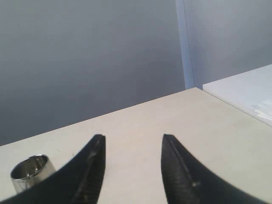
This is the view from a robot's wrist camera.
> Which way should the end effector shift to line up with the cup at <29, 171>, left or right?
left
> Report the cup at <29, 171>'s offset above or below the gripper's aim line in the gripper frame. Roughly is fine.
21 cm down
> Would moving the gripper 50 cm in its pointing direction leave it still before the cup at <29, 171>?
no
